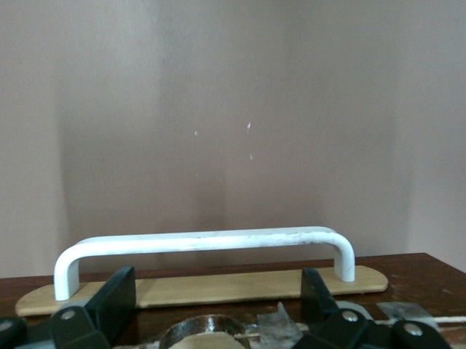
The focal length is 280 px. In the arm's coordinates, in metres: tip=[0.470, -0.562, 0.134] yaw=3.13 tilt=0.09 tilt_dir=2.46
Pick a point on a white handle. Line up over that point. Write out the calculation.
White handle: at (204, 243)
Spot straight below the gripper: (216, 215)
Offset right in the picture ≈ -0.007 m
Offset up in the picture ≈ 0.019 m (measured in the arm's xy plane; from this camera angle, the point appears below the landing spot)
Picture right, in the arm's axes = (cos(yaw), sin(yaw)) = (cos(3.13), sin(3.13)) = (-1.000, 0.012)
Picture up, in the arm's axes = (-sin(yaw), cos(yaw)) = (-0.012, -1.000)
Move = offset right × picture right + offset up × picture up = -0.007 × (-1.000, 0.012) + 0.019 × (-0.012, -1.000) = (0.007, -0.019) m
Target = tip + move = (0.470, -0.562) + (0.007, -0.019) = (0.477, -0.581) m
Distance to move = √(0.007² + (-0.019)²) = 0.02025 m
Lined up before moving (within 0.02 m)? 0.02025 ≥ 0.02, so no
